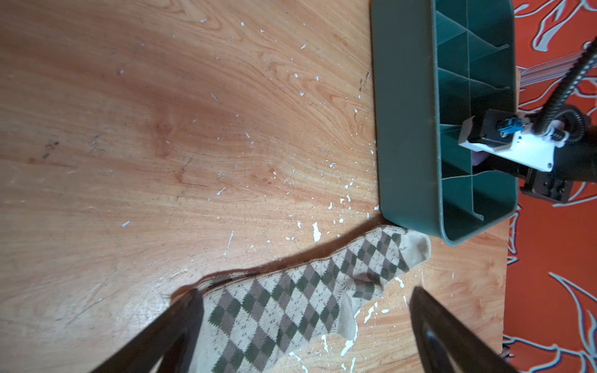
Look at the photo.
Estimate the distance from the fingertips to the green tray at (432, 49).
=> 0.242 meters
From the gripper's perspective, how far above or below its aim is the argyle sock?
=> down 0.104 meters
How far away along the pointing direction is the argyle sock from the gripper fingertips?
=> 0.062 meters
